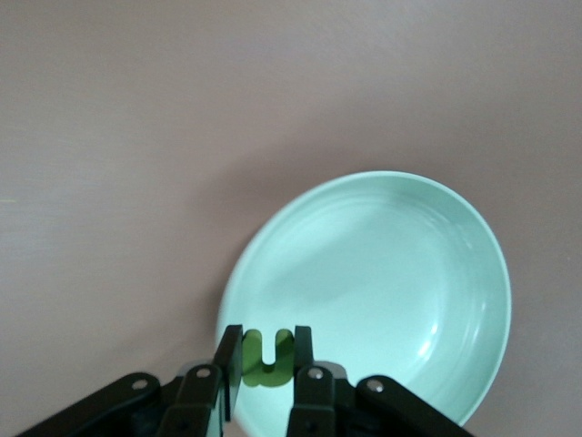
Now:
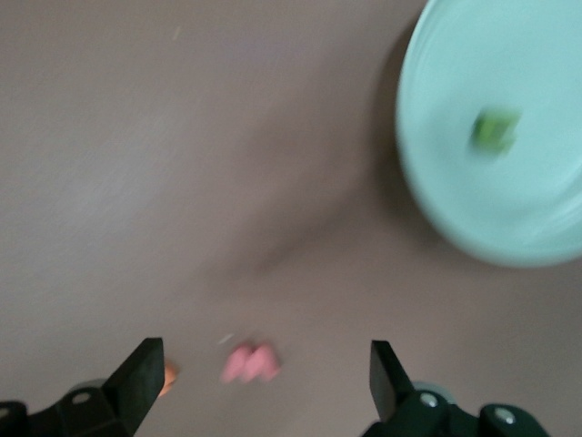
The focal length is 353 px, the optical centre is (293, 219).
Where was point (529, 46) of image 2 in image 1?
[370, 272]
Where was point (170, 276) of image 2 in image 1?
out of view
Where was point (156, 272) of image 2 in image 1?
out of view
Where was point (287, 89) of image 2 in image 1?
[127, 274]
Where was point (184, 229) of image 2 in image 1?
out of view
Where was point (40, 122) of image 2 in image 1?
out of view
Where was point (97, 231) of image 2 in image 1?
out of view
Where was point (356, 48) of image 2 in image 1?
[206, 247]
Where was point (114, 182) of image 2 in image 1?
out of view
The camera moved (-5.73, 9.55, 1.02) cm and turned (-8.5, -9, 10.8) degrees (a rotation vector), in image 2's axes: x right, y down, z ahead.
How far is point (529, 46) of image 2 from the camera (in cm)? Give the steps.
Same point in image 1: (370, 272)
Lens distortion: small
Without the rotation = (370, 272) rotated by (8.5, 9, -10.8) degrees = (434, 199)
Parallax in y = 199 - 46 = 153 px
Pixels from centre = 199 - 219 = -20 px
Depth = (focal length × move down - pixels from centre × move ahead) / parallax = (353 × 9.55 - (-20) × 1.02) / 153 = (3371.15 - (-20.4)) / 153 = 3391.55 / 153 = 22.2 cm
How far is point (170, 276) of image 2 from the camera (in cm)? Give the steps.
Same point in image 1: out of view, so can't triangulate
Depth ≈ 23.4 cm
